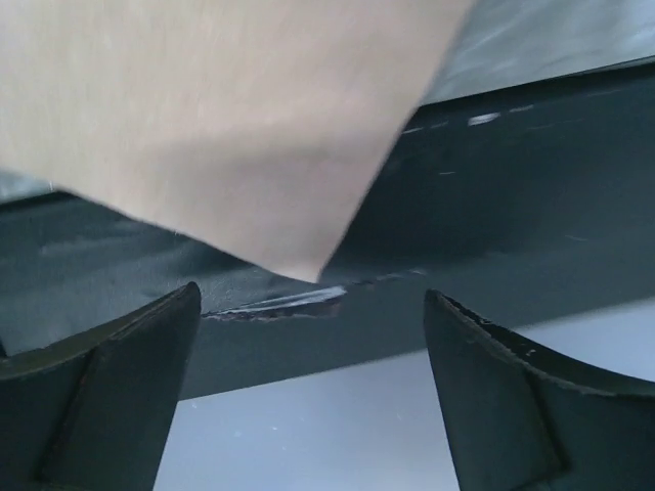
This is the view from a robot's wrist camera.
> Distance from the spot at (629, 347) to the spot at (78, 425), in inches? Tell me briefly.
Around 10.4 inches, point to point.
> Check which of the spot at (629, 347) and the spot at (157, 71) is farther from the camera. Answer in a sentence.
The spot at (629, 347) is deeper.
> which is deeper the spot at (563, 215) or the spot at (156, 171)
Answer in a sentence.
The spot at (563, 215) is the farther one.
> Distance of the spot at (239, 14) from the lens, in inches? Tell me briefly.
About 4.5 inches.
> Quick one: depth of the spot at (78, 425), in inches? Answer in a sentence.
That's 3.0 inches.
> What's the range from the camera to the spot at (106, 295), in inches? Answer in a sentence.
It's 6.5 inches away.
